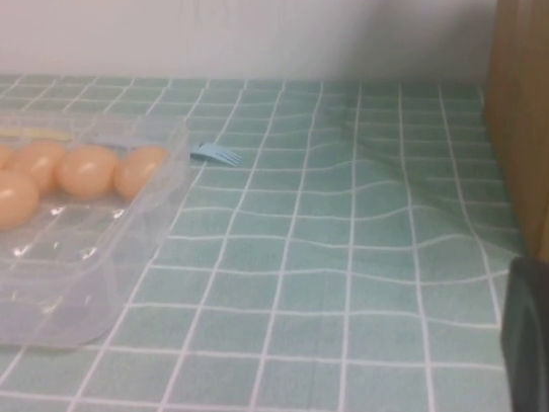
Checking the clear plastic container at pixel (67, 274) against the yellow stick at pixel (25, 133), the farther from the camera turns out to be the yellow stick.
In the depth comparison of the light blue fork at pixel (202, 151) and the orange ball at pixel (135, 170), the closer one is the orange ball.
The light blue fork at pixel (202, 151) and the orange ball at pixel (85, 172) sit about 12 centimetres from each other.
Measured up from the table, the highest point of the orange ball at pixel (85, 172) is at 4 centimetres.
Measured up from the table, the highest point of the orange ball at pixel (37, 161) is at 4 centimetres.
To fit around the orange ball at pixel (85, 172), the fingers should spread 4 centimetres.
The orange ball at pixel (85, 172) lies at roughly 49 centimetres from the camera.
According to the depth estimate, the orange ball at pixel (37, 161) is 50 centimetres from the camera.
